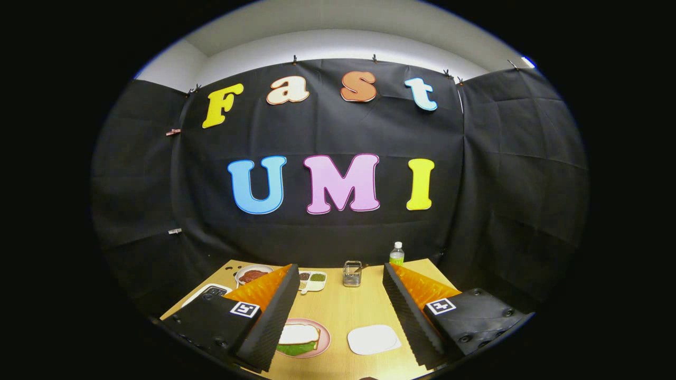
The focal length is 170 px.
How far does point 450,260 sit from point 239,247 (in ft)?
4.35

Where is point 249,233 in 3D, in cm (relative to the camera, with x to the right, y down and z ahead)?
(-52.3, 22.8, 84.2)

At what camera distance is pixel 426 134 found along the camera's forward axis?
2.759ft

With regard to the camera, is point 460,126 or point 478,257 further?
point 460,126

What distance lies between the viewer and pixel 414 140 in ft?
2.75

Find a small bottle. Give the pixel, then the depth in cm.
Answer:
(396,254), 63.7 cm

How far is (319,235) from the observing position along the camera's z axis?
853 mm

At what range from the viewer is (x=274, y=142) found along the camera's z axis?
79.3 cm

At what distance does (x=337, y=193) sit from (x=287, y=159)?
316mm

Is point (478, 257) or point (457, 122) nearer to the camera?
point (478, 257)

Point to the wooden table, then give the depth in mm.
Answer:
[338, 309], 502 mm

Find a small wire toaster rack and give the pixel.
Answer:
(352, 273)

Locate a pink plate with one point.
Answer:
(323,343)

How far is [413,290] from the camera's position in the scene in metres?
0.09

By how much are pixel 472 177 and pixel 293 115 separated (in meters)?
1.11

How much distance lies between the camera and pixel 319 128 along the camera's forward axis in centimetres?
79.7

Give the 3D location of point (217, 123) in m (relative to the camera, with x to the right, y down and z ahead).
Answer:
(-0.772, -0.516, 0.757)

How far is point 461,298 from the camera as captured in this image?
0.204ft

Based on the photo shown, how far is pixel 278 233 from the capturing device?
0.84 meters

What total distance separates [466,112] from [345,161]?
95.5 cm

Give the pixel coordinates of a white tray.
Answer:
(372, 339)

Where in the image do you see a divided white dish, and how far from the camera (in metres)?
(312,281), 0.672 metres
